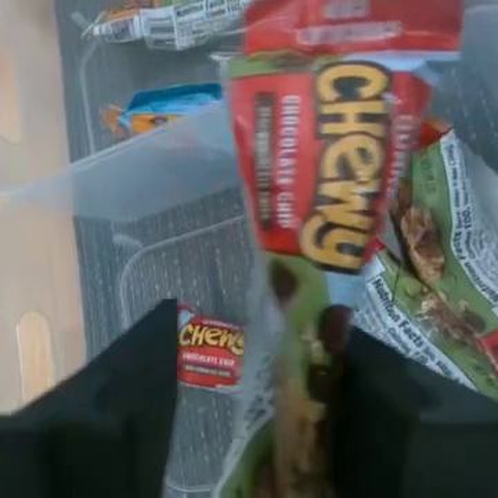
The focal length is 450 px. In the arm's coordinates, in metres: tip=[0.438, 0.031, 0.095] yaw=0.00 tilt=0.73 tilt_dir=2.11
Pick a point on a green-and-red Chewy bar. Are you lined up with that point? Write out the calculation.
Green-and-red Chewy bar: at (311, 208)
Where the gripper would land if it went straight down: (313, 340)
Gap right in the picture ≈ 0.025 m
Gap up in the picture ≈ 0.015 m
Picture right, in the arm's axes = (cos(yaw), sin(yaw)) = (cos(0.00), sin(0.00)) = (1.000, 0.000)
Picture up, in the arm's axes = (-sin(yaw), cos(yaw)) = (0.000, 1.000)
Move = gap right * picture right + gap up * picture up = 0.025 * (1.000, 0.000) + 0.015 * (0.000, 1.000) = (0.025, 0.015) m
Target = tip + move = (0.438, 0.031) + (0.025, 0.015) = (0.463, 0.046) m
Length of the move = sqrt(0.025^2 + 0.015^2) = 0.029 m
Lined up (within 0.02 m)? 0.029 >= 0.02, so no
